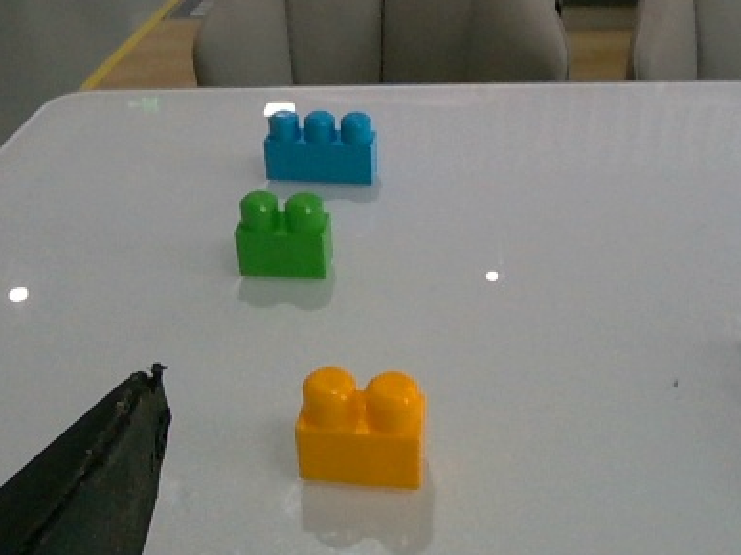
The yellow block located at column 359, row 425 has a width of 64 millimetres.
